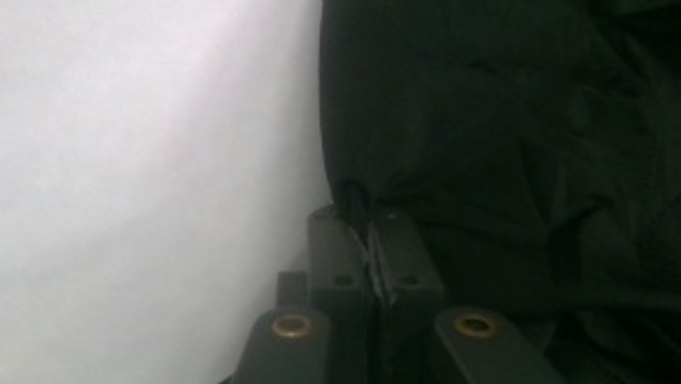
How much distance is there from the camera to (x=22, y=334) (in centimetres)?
9.6

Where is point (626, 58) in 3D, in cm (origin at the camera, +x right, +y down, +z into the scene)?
(12.1, -5.6, 22.4)

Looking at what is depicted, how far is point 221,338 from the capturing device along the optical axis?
11.4 centimetres

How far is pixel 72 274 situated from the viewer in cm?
10.4

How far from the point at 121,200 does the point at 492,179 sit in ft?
0.38

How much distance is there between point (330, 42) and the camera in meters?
0.14

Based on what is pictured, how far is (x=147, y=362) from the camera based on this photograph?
105 mm

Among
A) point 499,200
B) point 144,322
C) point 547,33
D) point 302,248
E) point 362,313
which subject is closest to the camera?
point 362,313

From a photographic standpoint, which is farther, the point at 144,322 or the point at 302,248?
the point at 302,248

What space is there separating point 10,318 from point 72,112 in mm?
48

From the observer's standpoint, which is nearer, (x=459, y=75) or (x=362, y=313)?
(x=362, y=313)

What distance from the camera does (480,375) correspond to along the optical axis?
2.46 inches

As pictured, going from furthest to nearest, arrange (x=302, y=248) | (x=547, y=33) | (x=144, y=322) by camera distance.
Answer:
(x=547, y=33)
(x=302, y=248)
(x=144, y=322)

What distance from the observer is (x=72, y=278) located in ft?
0.34

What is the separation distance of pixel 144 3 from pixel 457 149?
0.10m

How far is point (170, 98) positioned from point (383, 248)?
0.07m

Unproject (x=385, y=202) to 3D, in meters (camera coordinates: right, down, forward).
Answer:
(0.012, 0.003, 0.134)

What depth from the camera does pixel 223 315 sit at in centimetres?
11.6

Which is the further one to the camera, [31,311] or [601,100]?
[601,100]

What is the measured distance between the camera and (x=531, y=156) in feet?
0.59

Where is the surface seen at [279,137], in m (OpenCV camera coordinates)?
(-0.017, -0.015, 0.137)

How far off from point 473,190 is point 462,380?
0.351 feet

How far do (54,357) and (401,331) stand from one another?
0.07 metres
